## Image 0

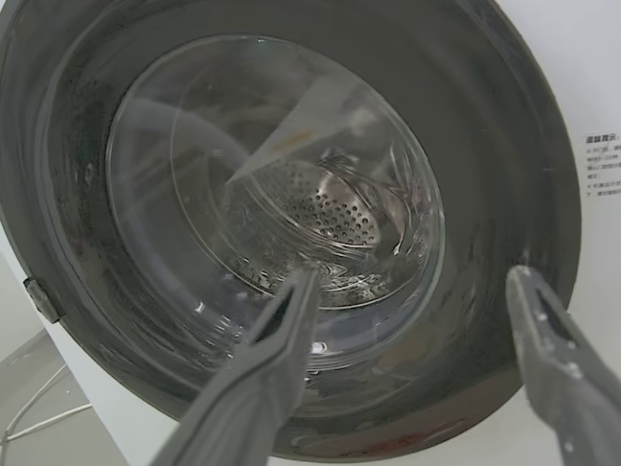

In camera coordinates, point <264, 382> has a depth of 8.9 cm.
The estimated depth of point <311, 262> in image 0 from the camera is 49.5 cm.
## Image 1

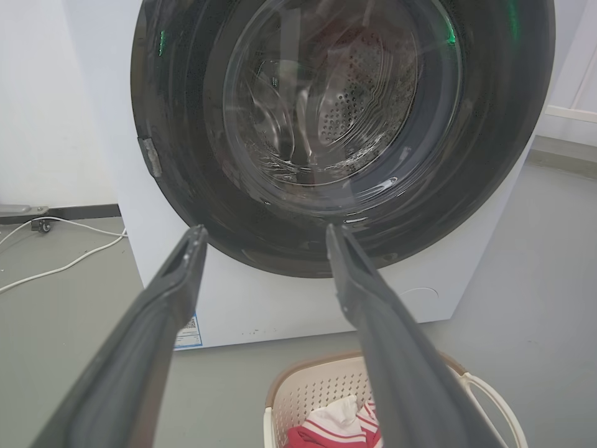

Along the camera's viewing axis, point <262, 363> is 63.0 cm out.
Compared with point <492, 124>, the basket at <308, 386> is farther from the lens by 7.2 cm.
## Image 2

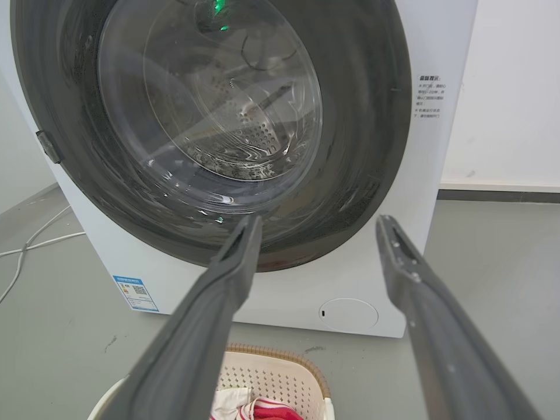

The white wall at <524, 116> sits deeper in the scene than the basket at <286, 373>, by 33.3 cm.
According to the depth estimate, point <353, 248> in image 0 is 47.0 cm from the camera.
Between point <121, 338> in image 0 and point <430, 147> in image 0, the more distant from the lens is point <121, 338> in image 0.
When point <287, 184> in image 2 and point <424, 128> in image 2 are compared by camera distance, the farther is point <287, 184> in image 2.
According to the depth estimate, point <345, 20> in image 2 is 27.1 cm from the camera.
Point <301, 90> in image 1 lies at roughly 41.0 cm from the camera.
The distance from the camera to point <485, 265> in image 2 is 72.3 cm.
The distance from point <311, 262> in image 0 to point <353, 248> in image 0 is 5.1 cm.
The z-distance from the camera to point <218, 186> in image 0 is 48.1 cm.
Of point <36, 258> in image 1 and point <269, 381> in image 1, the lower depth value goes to point <269, 381> in image 1.
